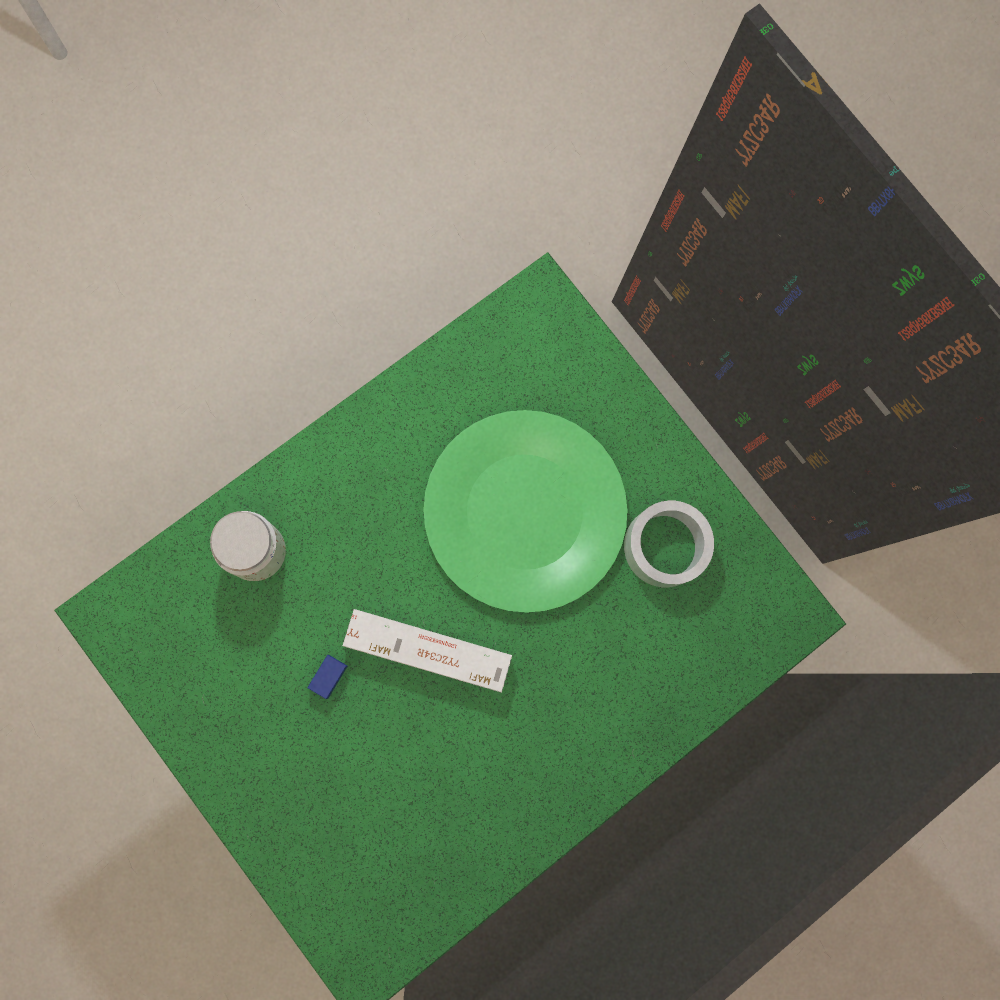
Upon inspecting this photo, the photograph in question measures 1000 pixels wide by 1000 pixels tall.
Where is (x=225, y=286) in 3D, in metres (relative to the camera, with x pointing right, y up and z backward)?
(-0.498, 0.387, -2.033)

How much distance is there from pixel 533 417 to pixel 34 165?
123.5 centimetres

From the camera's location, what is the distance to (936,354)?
4.172 ft

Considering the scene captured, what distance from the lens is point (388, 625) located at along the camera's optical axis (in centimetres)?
129.6

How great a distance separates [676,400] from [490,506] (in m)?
0.788

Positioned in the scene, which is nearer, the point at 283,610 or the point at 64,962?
the point at 283,610

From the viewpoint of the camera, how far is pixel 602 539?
53.13 inches

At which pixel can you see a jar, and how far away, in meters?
[247, 546], 1.234 meters

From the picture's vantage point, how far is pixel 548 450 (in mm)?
1369

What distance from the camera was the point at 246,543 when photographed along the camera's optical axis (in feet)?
4.051

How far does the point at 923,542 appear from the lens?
79.92 inches

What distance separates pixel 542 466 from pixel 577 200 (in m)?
0.898

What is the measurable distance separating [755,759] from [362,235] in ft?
3.865

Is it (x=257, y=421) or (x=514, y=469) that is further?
(x=257, y=421)

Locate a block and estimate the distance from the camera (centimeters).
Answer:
(327, 677), 129.5 centimeters

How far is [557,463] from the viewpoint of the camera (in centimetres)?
136.9

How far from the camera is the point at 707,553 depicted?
1318 mm

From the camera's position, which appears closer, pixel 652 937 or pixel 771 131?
pixel 652 937

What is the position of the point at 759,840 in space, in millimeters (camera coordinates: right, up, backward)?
(269, -353, -1161)
